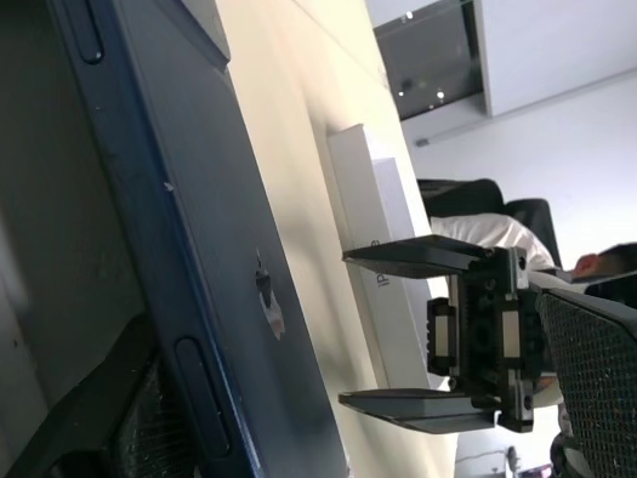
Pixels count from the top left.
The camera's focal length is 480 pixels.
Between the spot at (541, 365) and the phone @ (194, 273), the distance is 18 cm.
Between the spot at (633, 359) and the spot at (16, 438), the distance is 10 cm.
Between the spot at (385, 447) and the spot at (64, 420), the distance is 27 cm.
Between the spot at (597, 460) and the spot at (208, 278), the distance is 7 cm.
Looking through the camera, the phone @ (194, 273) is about 7 cm away.
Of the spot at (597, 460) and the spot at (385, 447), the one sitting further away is the spot at (385, 447).
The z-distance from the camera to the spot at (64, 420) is 6 cm.
